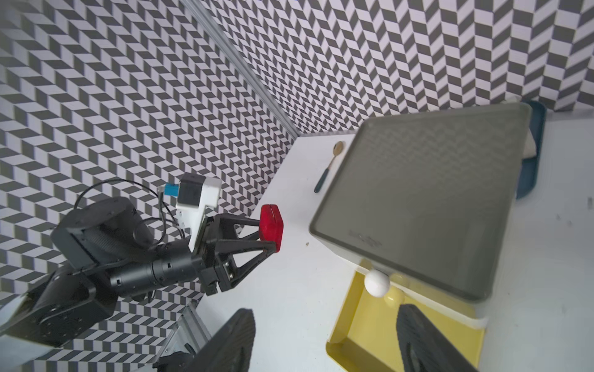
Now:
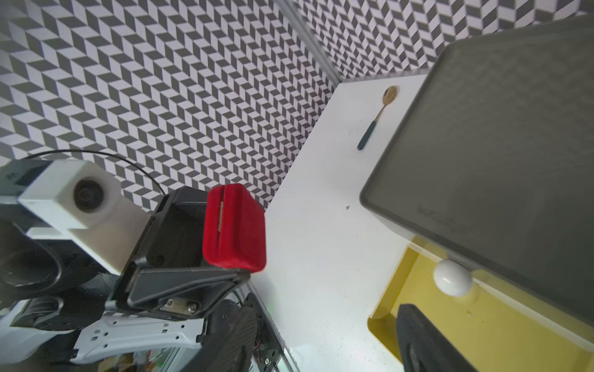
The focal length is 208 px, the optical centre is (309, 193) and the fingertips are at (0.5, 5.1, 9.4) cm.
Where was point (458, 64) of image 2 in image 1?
[372, 132]
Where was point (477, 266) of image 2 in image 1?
[392, 270]
